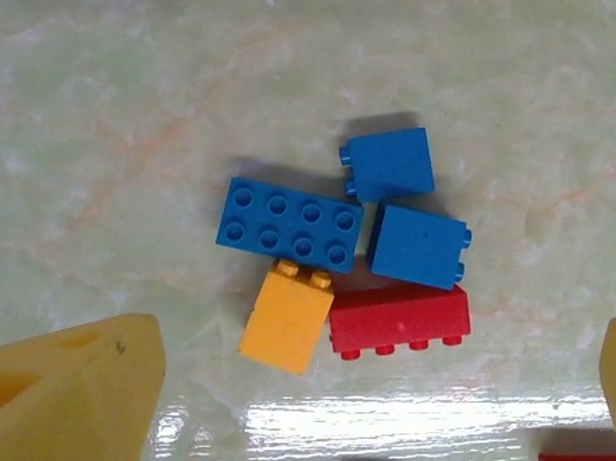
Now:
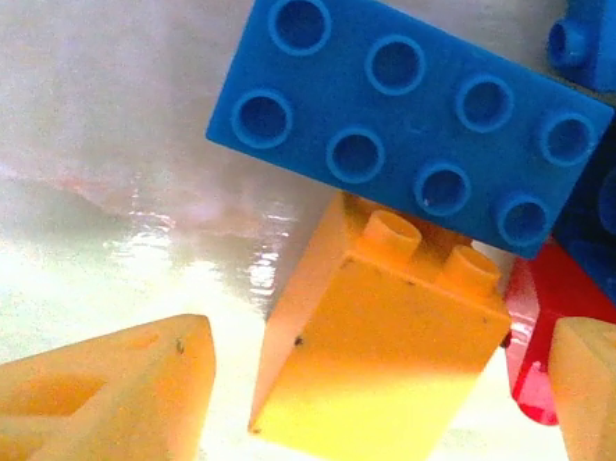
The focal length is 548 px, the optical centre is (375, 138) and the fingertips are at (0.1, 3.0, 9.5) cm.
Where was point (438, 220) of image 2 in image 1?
[304, 260]
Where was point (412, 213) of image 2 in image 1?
[294, 259]
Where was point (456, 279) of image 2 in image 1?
[311, 282]
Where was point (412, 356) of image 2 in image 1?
[295, 314]
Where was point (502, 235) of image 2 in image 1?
[330, 262]
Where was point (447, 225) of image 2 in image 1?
[308, 262]
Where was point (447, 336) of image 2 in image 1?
[308, 305]
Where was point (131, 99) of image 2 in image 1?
[185, 238]
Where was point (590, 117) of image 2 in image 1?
[353, 212]
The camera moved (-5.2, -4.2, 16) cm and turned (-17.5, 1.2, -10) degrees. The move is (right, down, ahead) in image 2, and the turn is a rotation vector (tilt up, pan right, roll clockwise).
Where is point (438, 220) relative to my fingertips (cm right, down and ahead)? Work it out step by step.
Match in image 1: (304, 260)
Lens distortion: small
With the camera's turn undone = (304, 260) rotated by (17.5, -1.2, 10) degrees = (288, 77)
Disparity in x = 288 - 438 = -150 px
Pixels from centre = 288 - 375 = -87 px
Depth = (focal length * move right - pixels from centre * move ahead) / disparity = (548 * (-5.2) - (-87) * 16) / (-150) = (-2849.6 - (-1392)) / (-150) = -1457.6 / (-150) = 9.7 cm
Right of the camera = (x - centre x) * depth / focal length = (438 - 375) * 9.7 / 548 = 1.1 cm
Down from the camera = (y - centre y) * depth / focal length = (220 - 138) * 9.7 / 548 = 1.5 cm
From the fingertips = (right, down, depth) - fingertips = (1.1, 1.5, 9.7) - (0.1, 3.0, 9.5) = (1.0, -1.5, 0.2) cm
Would the fingertips close on that exact spot? maybe
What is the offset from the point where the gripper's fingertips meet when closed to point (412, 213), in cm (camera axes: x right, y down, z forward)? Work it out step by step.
Match in image 1: (294, 259)
Lens distortion: small
With the camera's turn undone = (294, 259) rotated by (17.5, -1.2, 10) degrees = (279, 74)
Disparity in y = 74 - 213 = -139 px
Pixels from centre = 74 - 138 = -64 px
Depth = (focal length * move down - pixels from centre * move ahead) / disparity = (548 * (-4.2) - (-64) * 16) / (-139) = (-2301.6 - (-1024)) / (-139) = -1277.6 / (-139) = 9.2 cm
Right of the camera = (x - centre x) * depth / focal length = (412 - 375) * 9.2 / 548 = 0.6 cm
Down from the camera = (y - centre y) * depth / focal length = (213 - 138) * 9.2 / 548 = 1.3 cm
From the fingertips = (right, down, depth) - fingertips = (0.6, 1.3, 9.2) - (0.1, 3.0, 9.5) = (0.5, -1.7, -0.3) cm
Would the fingertips close on that exact spot? maybe
